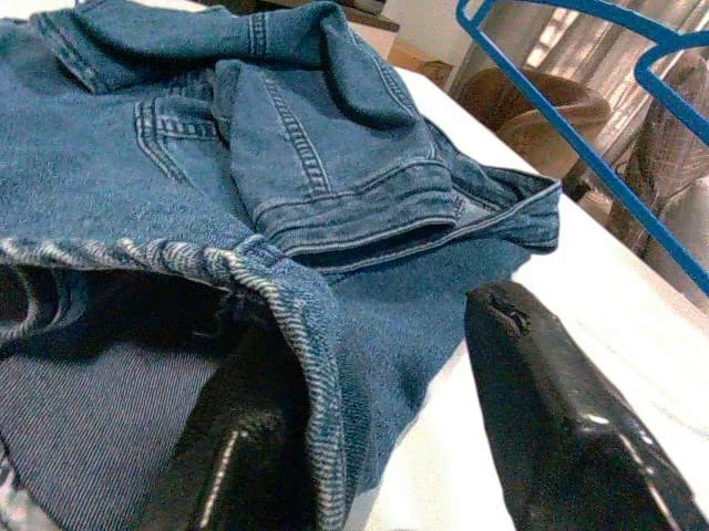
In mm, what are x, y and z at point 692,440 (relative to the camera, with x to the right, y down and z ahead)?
(160, 83, 214)

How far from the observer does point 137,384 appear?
11.5cm

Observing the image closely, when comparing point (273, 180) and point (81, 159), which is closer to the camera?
point (81, 159)

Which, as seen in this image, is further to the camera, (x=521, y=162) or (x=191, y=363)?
(x=521, y=162)

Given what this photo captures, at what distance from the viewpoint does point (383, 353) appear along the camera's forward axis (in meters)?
0.152

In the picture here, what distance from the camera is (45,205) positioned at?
0.107m

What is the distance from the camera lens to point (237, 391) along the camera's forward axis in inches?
2.46

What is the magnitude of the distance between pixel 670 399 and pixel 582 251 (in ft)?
0.471

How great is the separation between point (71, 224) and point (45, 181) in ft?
0.126

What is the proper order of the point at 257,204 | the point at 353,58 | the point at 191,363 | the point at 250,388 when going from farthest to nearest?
the point at 353,58, the point at 257,204, the point at 191,363, the point at 250,388

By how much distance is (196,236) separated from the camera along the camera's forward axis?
0.280 feet

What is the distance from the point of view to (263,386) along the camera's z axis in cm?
6.3

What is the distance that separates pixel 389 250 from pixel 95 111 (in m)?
0.169

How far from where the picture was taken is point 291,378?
2.54 inches

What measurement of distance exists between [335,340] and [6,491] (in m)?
0.082

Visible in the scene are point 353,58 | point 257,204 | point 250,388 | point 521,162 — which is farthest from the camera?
point 521,162

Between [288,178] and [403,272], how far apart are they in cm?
6.9

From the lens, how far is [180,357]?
0.123 m

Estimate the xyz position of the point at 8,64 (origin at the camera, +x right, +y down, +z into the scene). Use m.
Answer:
(-0.187, -0.109, 0.238)

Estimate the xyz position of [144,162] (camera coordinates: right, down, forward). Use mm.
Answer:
(-98, -49, 203)

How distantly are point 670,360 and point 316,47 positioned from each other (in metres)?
0.292

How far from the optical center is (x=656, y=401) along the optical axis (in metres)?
0.229

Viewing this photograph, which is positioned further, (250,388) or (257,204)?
(257,204)
